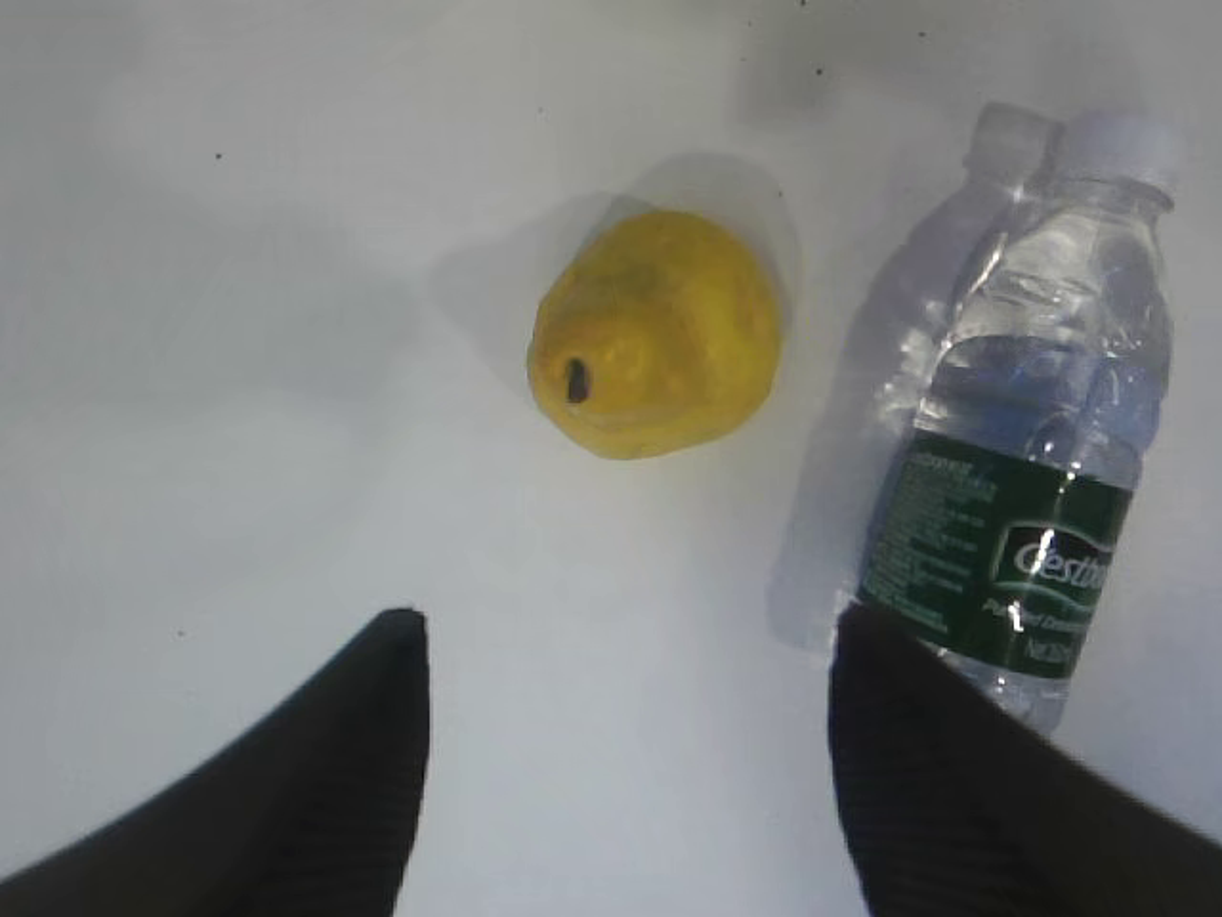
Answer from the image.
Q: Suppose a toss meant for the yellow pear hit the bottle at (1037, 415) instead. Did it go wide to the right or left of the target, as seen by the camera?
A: right
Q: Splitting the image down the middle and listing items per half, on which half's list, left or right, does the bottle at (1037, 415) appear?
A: right
